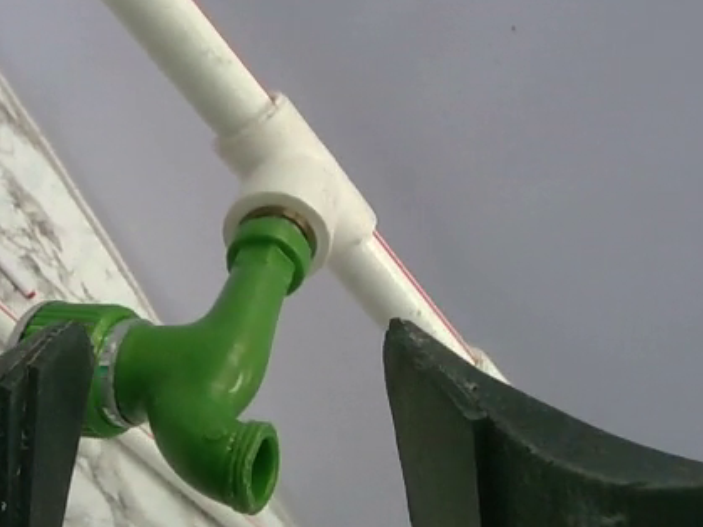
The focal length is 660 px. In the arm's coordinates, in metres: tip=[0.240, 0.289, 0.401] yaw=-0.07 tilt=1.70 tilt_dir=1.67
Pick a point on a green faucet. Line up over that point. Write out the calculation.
Green faucet: pixel (190, 378)
Where the gripper would land: (150, 386)
Gap right in the image ≈ 0.006 m
Gap up in the image ≈ 0.001 m
Image right, in the arm's axes = (cos(yaw), sin(yaw)) = (cos(-0.07), sin(-0.07)) = (0.998, -0.070)
Image up, in the arm's axes = (-sin(yaw), cos(yaw)) = (0.070, 0.998)
Move = gap right × image right + gap up × image up = 0.006 × (0.998, -0.070) + 0.001 × (0.070, 0.998) = (0.006, 0.001) m
Goal = tip + move = (0.240, 0.289) + (0.006, 0.001) = (0.246, 0.290) m
Length of the move = √(0.006² + 0.001²) = 0.006 m
Lined up before moving (within 0.02 m)? 0.006 < 0.02, so yes
